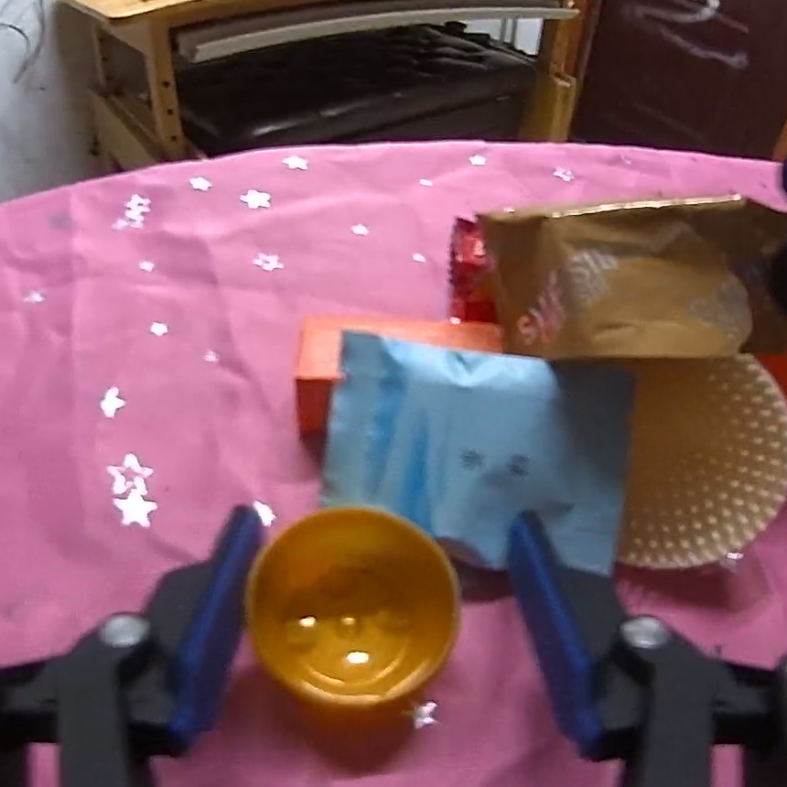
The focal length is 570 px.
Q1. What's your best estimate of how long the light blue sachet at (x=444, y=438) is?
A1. 6.9 centimetres

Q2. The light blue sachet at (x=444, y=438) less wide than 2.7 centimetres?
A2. Nope

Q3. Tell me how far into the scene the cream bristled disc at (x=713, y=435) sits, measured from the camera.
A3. 11.8 centimetres

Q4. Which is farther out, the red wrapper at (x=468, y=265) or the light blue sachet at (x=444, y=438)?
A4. The red wrapper

